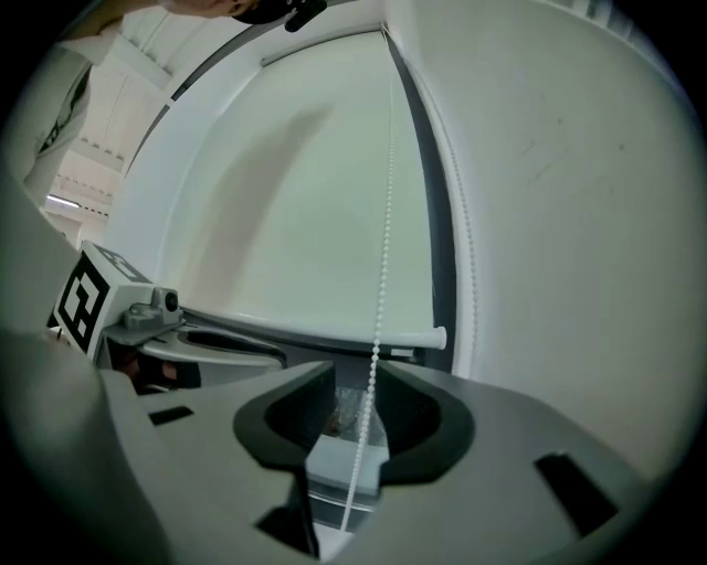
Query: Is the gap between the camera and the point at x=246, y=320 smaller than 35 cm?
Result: yes
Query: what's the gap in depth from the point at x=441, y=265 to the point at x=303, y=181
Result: 4.1 cm
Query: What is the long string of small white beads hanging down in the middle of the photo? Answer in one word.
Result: Chain
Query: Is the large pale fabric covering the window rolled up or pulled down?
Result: Pulled down.
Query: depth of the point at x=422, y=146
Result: 22.3 cm
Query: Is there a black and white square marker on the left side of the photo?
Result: Yes, there is.
